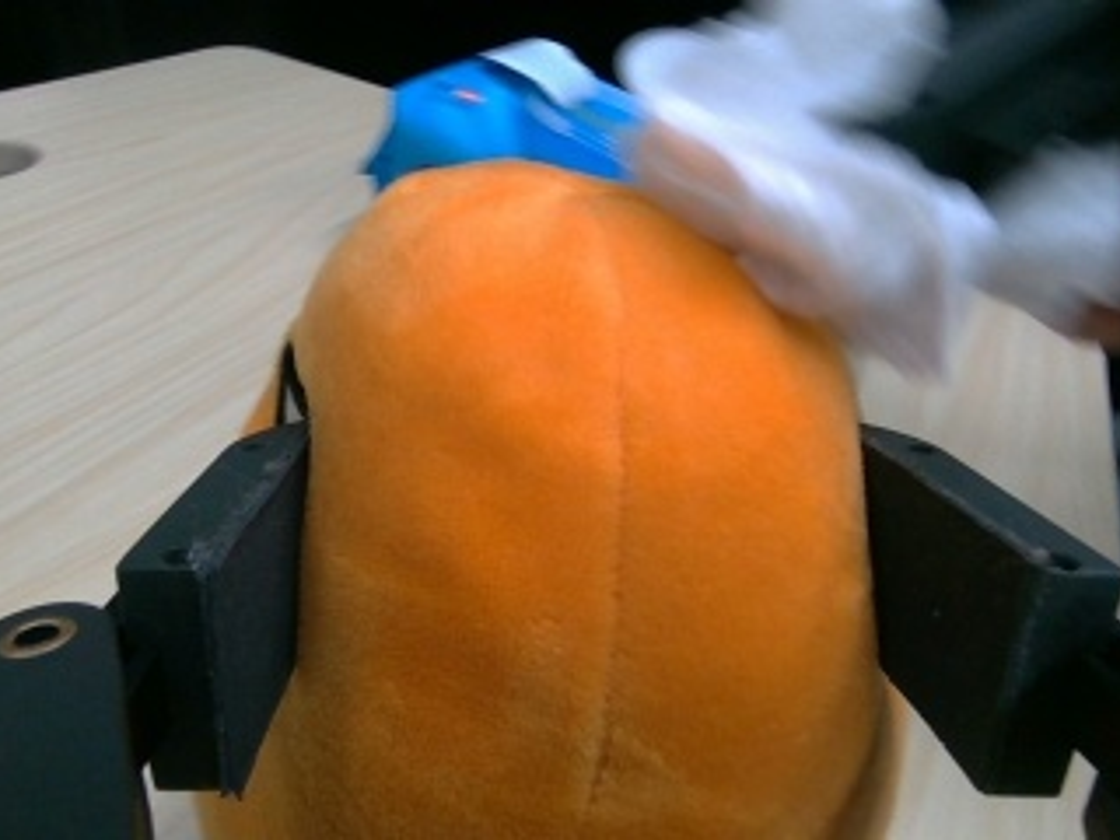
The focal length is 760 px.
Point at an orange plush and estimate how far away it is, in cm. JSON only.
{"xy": [586, 656], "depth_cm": 7.2}
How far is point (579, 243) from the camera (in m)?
0.080
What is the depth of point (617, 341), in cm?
7.6
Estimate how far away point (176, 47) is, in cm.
130.2
